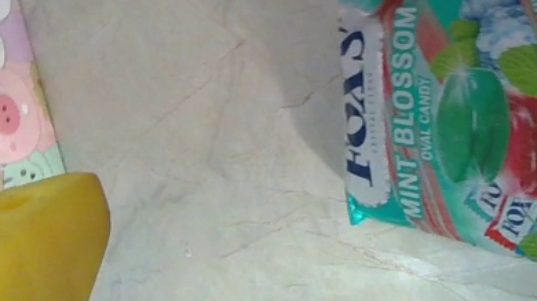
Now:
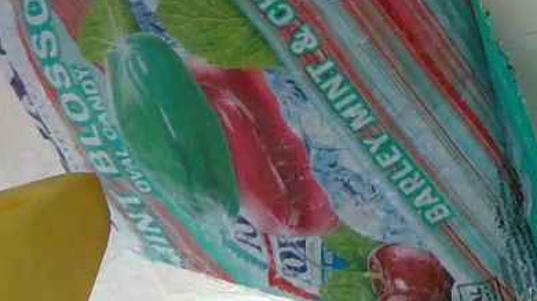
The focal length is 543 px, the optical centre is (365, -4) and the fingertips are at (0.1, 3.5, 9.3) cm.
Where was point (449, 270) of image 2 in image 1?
out of view
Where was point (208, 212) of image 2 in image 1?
[469, 177]
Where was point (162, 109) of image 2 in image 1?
[474, 110]
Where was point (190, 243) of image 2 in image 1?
[437, 199]
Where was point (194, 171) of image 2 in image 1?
[477, 150]
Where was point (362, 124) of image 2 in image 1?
out of view
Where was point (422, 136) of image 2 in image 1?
out of view
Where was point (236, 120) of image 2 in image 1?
[521, 124]
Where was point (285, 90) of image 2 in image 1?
out of view
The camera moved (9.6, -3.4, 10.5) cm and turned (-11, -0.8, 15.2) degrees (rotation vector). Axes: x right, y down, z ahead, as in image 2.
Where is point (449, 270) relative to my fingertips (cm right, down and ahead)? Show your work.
Match in image 1: out of view, so can't triangulate
Depth ≈ 11.0 cm
Right of the camera = (x - centre x) · depth / focal length = (449 - 365) · 11.0 / 543 = 1.7 cm
Down from the camera = (y - centre y) · depth / focal length = (270 - (-4)) · 11.0 / 543 = 5.6 cm
From the fingertips = (right, down, depth) - fingertips = (1.7, 5.6, 11.0) - (0.1, 3.5, 9.3) = (1.6, 2.1, 1.7) cm
Would the fingertips close on that exact spot? no
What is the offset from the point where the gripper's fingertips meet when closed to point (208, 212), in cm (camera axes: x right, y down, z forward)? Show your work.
Match in image 1: (469, 177)
Lens distortion: small
Without the rotation = (469, 177) rotated by (11, 0.8, -15.2) degrees = (502, 36)
Shift in x = 502 - 208 = 294 px
Pixels from centre = 502 - 365 = 137 px
Depth = (focal length · move right - pixels from centre · move ahead) / shift = (543 · 9.6 - 137 · 10.5) / 294 = (5212.8 - 1438.5) / 294 = 3774.3 / 294 = 12.8 cm
Right of the camera = (x - centre x) · depth / focal length = (208 - 365) · 12.8 / 543 = -3.7 cm
Down from the camera = (y - centre y) · depth / focal length = (212 - (-4)) · 12.8 / 543 = 5.1 cm
From the fingertips = (right, down, depth) - fingertips = (-3.7, 5.1, 12.8) - (0.1, 3.5, 9.3) = (-3.8, 1.6, 3.5) cm
Would the fingertips close on that exact spot? no
